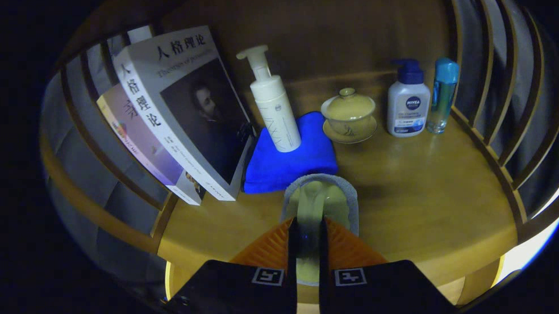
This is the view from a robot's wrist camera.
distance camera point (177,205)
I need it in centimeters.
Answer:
29.4 centimeters
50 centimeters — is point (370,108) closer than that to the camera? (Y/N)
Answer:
Y
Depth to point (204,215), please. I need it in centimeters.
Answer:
26.2 centimeters
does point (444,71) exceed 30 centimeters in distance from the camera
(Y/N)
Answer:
N
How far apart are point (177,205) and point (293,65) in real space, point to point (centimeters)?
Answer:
34.5 centimeters
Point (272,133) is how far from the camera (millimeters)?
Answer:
265 millimeters
